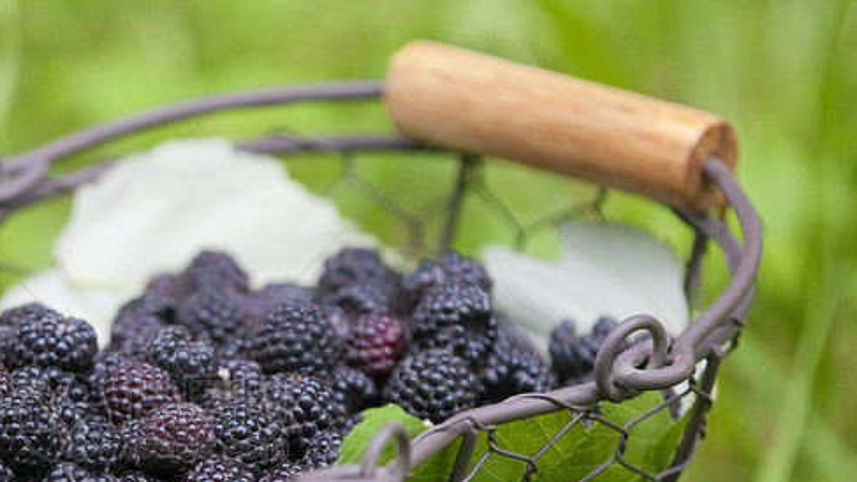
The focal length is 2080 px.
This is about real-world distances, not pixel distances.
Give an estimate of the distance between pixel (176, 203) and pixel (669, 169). 131 mm
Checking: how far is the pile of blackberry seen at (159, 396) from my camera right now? 441 mm
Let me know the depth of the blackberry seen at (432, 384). 459 mm
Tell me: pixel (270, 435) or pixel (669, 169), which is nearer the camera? pixel (270, 435)
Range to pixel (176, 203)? 557 mm
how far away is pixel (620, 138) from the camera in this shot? 509 mm
